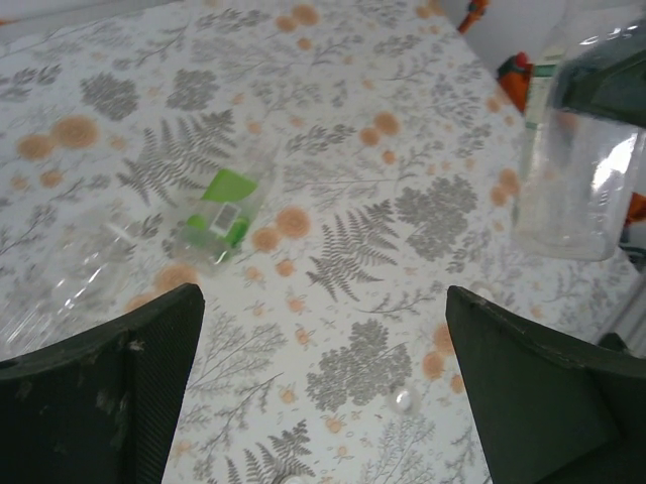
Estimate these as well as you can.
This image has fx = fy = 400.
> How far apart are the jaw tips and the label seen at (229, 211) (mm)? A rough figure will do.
about 257 millimetres
